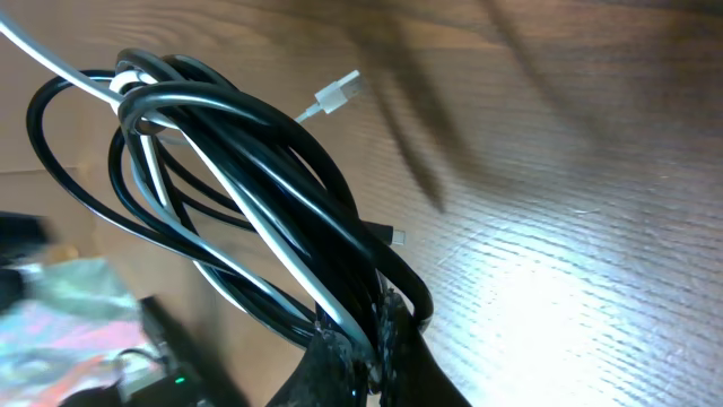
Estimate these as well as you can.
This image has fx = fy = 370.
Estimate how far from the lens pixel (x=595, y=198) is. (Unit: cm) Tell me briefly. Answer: Pixel (x=595, y=198) is at a depth of 15.0 cm.
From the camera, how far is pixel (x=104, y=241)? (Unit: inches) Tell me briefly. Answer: The z-distance from the camera to pixel (x=104, y=241) is 30.7 in.
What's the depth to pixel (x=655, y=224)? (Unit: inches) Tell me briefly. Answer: Pixel (x=655, y=224) lies at roughly 5.4 in from the camera.
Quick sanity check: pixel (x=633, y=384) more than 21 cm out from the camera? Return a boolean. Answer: False
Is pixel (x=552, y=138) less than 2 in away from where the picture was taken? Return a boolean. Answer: False
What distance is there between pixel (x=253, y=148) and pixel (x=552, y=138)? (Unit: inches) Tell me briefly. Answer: Pixel (x=253, y=148) and pixel (x=552, y=138) sit about 5.2 in from each other.
